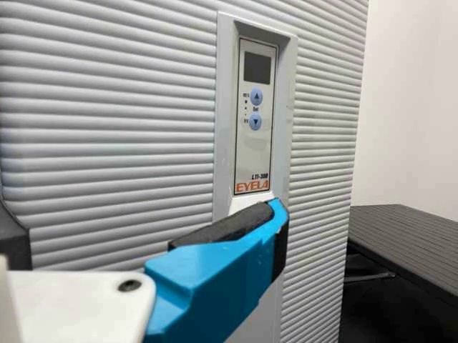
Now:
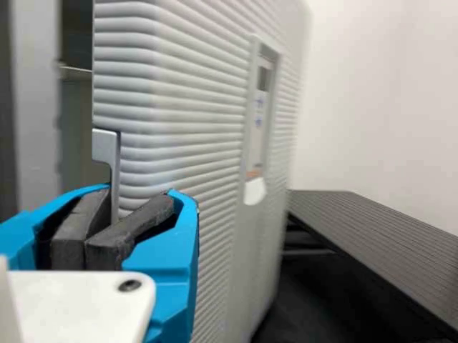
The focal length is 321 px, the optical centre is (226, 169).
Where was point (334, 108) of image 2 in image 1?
[385, 109]
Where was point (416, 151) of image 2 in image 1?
out of view
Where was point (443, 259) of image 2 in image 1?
out of view
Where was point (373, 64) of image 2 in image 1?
[425, 56]
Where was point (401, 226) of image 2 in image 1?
out of view
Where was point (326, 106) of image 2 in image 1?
[376, 107]
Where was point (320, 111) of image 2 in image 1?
[370, 113]
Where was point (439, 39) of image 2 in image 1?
out of view
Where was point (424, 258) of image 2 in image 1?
out of view
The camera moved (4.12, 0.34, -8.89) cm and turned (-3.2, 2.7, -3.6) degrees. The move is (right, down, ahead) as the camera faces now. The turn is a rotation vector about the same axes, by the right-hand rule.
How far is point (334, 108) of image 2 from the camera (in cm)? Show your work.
Match in image 1: (385, 109)
Lens distortion: small
Corrected for the turn = (385, 109) rotated by (3.2, -2.7, 3.6) degrees = (372, 101)
Parallax in x = 372 - 334 = 38 px
Pixels from centre = 372 - 226 = 146 px
Depth = (focal length × move right - pixels from centre × move ahead) / parallax = (321 × 4.12 - 146 × (-8.89)) / 38 = (1322.52 - (-1297.94)) / 38 = 2620.46 / 38 = 69.0 cm
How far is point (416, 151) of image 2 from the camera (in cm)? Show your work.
Match in image 1: out of view, so can't triangulate
Depth ≈ 67.4 cm
